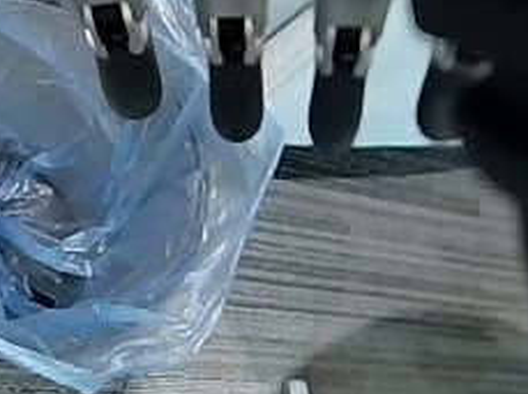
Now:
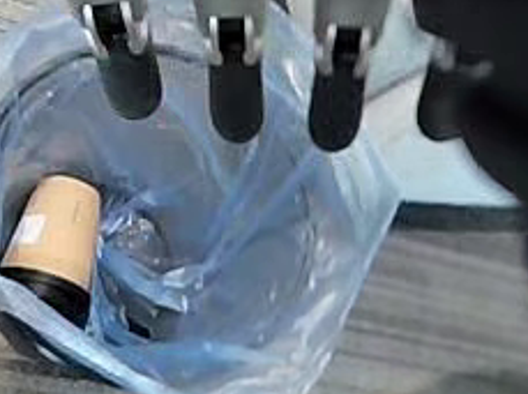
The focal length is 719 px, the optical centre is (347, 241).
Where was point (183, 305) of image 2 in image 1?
[86, 269]
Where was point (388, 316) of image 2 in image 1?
[309, 267]
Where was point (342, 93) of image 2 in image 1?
on the gripper
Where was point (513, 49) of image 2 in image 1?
on the gripper
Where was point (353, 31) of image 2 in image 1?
on the gripper
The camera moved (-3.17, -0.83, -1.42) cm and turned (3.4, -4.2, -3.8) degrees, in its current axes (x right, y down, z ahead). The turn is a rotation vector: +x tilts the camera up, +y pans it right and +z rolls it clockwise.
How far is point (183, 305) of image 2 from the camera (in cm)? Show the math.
Match in image 1: (86, 269)
Lens distortion: small
Without the rotation = (86, 269) rotated by (-3.4, 4.2, 3.8) degrees = (141, 295)
Disparity in x = 141 - 183 = -42 px
Pixels from centre = 141 - 347 = -206 px
Depth = (focal length * move right - pixels from centre * move ahead) / disparity = (719 * (-3.17) - (-206) * (-1.42)) / (-42) = (-2279.23 - 292.52) / (-42) = -2571.75 / (-42) = 61.2 cm
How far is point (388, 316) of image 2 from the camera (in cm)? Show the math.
Match in image 1: (309, 267)
Lens distortion: small
Without the rotation = (309, 267) rotated by (-3.4, 4.2, 3.8) degrees = (359, 309)
Disparity in x = 359 - 388 = -29 px
Pixels from centre = 359 - 347 = 12 px
Depth = (focal length * move right - pixels from centre * move ahead) / disparity = (719 * (-3.17) - 12 * (-1.42)) / (-29) = (-2279.23 - (-17.04)) / (-29) = -2262.19 / (-29) = 78.0 cm
